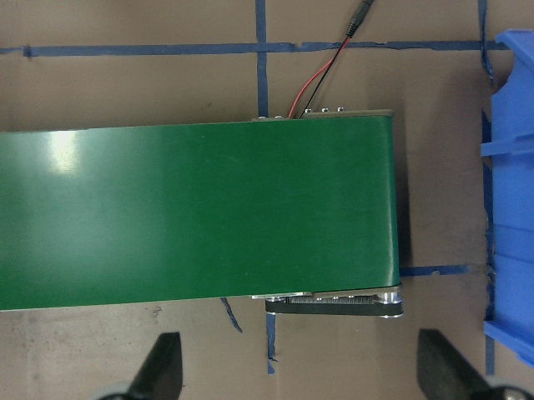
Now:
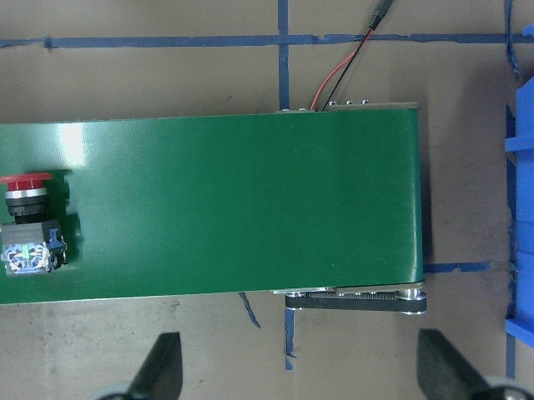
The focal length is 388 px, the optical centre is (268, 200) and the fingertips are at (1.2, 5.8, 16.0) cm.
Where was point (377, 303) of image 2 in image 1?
[355, 307]
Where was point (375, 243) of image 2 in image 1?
[353, 248]
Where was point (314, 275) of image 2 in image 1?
[293, 280]
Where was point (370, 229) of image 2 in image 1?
[347, 234]
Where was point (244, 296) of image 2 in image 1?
[226, 301]
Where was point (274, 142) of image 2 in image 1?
[252, 150]
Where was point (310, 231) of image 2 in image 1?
[289, 236]
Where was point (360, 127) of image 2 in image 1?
[335, 135]
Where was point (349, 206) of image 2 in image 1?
[327, 211]
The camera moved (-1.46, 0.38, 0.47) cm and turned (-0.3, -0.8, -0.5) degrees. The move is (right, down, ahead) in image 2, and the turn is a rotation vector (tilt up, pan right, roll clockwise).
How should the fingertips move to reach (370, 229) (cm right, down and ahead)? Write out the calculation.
Match in image 1: (347, 234)
Lens distortion: small
Corrected for the turn = (347, 234) rotated by (0.3, 0.8, 0.5) degrees = (352, 233)
Shift in x = 352 - 370 = -18 px
Pixels from centre = 352 - 268 = 84 px
Depth = (focal length × move right - pixels from centre × move ahead) / shift = (388 × (-1.46) - 84 × 0.47) / (-18) = (-566.48 - 39.48) / (-18) = -605.96 / (-18) = 33.7 cm
Right of the camera = (x - centre x) × depth / focal length = (370 - 268) × 33.7 / 388 = 8.9 cm
Down from the camera = (y - centre y) × depth / focal length = (229 - 200) × 33.7 / 388 = 2.5 cm
Offset = (right, down, depth) - fingertips = (8.9, 2.5, 33.7) - (1.2, 5.8, 16.0) = (7.7, -3.3, 17.7) cm
Would closing now pinch that exact spot? no
